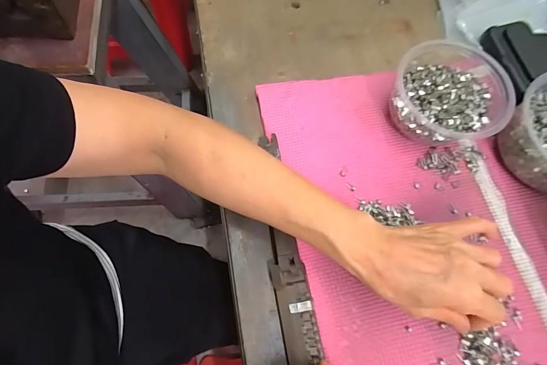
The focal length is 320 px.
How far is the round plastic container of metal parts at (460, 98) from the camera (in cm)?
35.9
